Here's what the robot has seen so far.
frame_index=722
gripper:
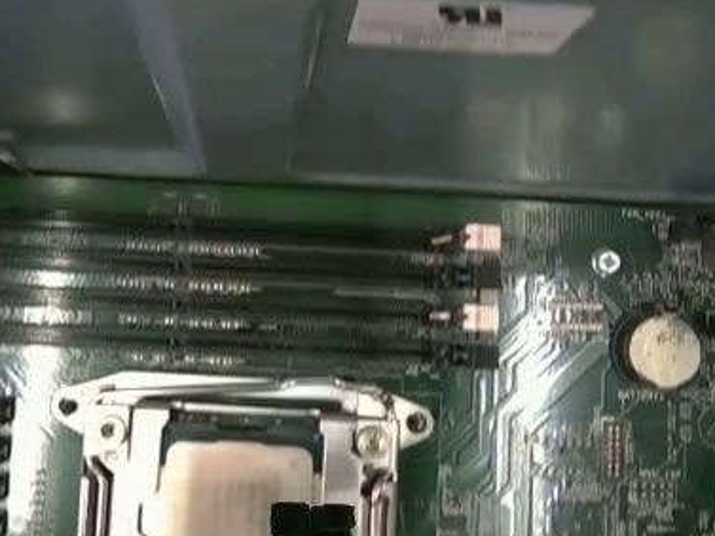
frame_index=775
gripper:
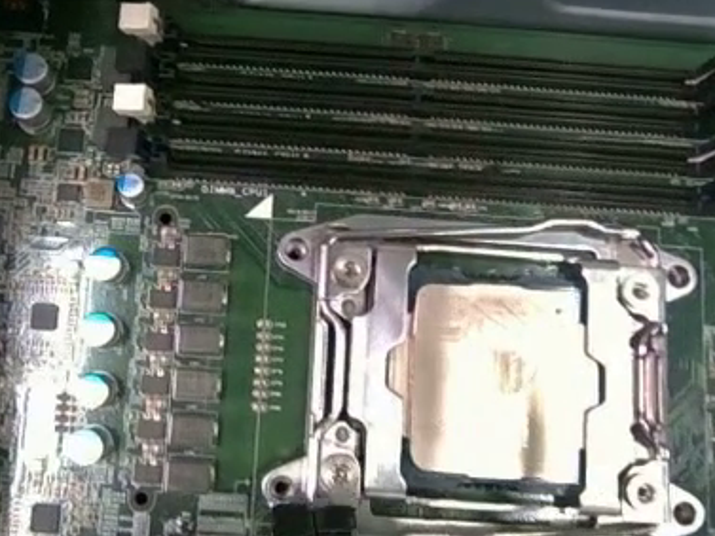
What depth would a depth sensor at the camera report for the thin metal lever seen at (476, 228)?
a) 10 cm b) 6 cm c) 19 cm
c
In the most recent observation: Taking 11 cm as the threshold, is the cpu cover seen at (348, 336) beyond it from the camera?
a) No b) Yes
b
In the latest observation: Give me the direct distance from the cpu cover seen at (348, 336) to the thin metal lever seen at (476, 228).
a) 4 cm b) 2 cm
a
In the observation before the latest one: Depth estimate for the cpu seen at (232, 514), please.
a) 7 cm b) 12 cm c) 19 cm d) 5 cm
c
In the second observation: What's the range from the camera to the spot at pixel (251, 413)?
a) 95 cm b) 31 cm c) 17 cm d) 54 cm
c
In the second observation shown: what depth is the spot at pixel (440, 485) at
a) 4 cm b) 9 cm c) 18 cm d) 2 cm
c
